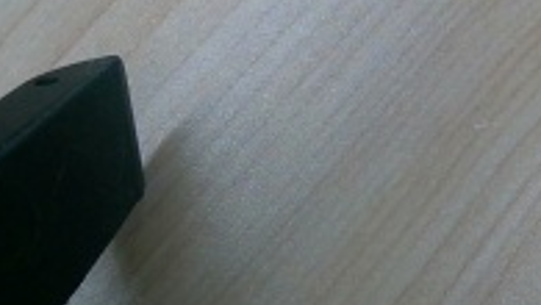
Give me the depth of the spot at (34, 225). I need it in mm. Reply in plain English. The range from the camera to the spot at (34, 225) is 70 mm.
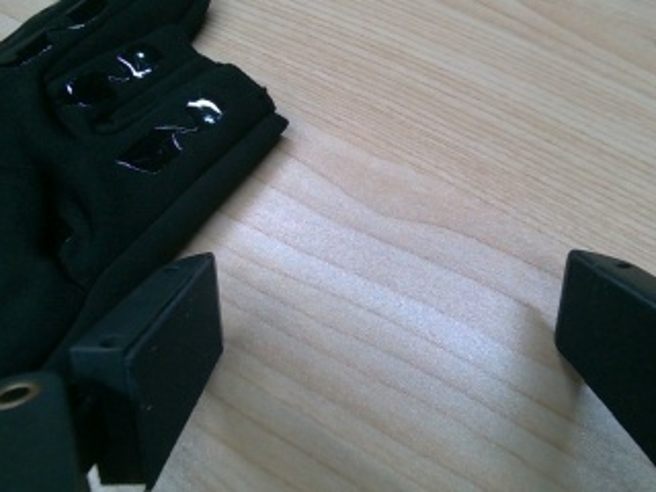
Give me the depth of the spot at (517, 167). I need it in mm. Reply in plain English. The range from the camera to the spot at (517, 167) is 129 mm.
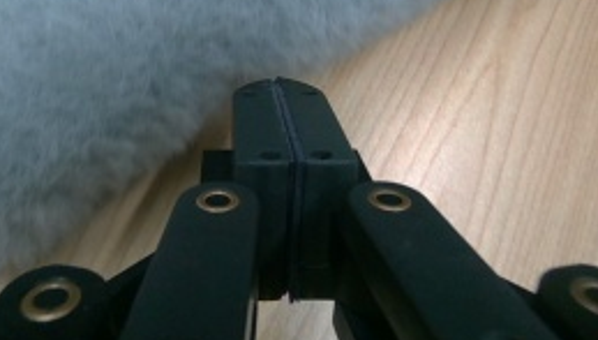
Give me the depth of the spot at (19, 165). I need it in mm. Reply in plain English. The range from the camera to the spot at (19, 165) is 85 mm.
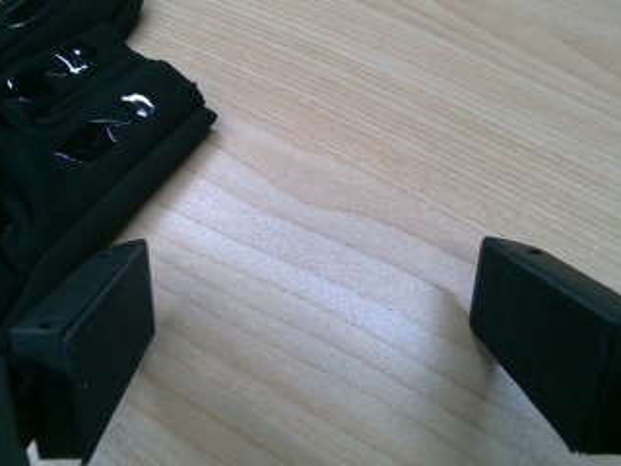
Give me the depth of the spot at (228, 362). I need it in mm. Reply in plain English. The range from the camera to the spot at (228, 362) is 99 mm.
